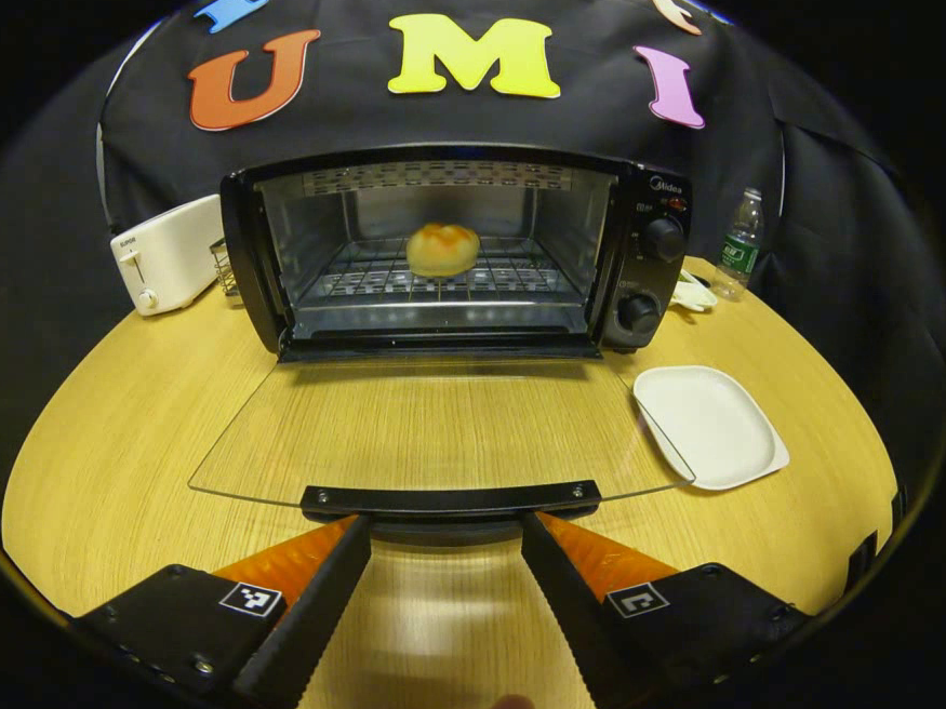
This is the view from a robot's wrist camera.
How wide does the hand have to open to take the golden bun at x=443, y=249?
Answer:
Close to 6.3 cm.
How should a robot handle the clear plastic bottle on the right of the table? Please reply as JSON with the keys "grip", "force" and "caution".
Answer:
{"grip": "close around the middle of the body from the side", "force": "light", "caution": "thin plastic can crumple and the bottle can tip over easily"}
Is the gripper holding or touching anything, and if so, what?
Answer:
It's at the oven door's handle.
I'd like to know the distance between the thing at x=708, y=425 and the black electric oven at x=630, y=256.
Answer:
It comes to 15.5 cm.
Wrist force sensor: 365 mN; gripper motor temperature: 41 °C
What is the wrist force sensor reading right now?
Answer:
365 mN
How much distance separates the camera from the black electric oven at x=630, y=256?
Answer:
Maybe 19.7 cm.
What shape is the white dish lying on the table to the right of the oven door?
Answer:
It is roughly a square with rounded corners.
